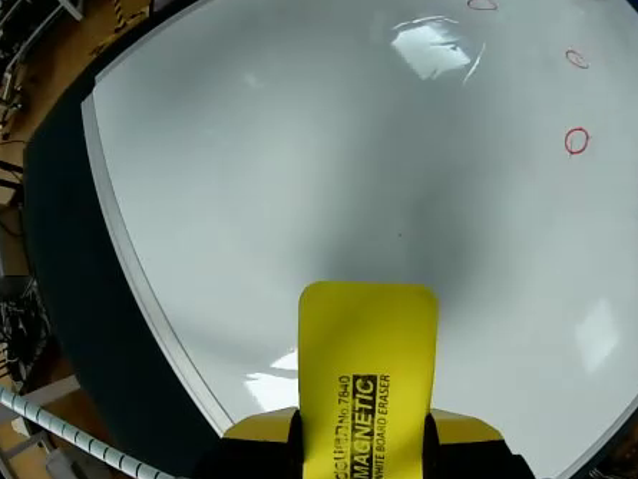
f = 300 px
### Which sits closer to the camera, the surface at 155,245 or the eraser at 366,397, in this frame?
The eraser at 366,397

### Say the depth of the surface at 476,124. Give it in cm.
18.3 cm

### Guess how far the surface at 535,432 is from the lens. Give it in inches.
6.0 in

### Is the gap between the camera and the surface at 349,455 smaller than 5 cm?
No

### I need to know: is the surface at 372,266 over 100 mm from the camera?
Yes

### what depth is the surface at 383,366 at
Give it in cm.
8.6 cm

